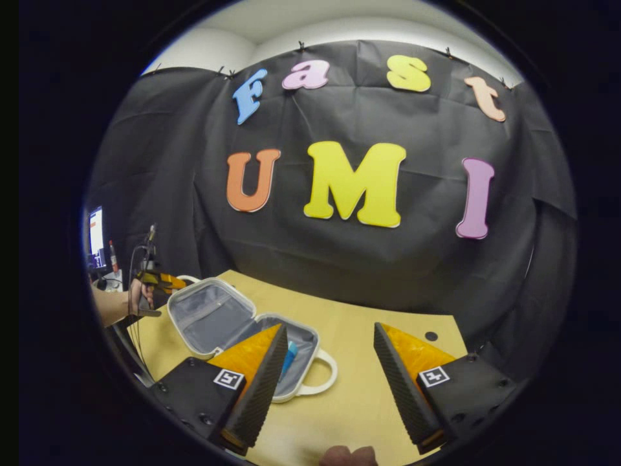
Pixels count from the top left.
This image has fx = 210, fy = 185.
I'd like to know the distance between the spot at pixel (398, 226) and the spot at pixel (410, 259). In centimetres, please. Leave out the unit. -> 14.6
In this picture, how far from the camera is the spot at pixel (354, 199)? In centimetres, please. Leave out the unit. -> 72.7
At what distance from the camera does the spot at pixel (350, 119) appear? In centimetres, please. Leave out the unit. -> 68.9
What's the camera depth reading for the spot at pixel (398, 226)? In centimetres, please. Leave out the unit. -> 67.5
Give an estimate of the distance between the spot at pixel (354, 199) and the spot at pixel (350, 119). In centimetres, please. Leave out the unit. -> 38.3
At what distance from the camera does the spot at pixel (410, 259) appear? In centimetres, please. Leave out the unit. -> 66.9
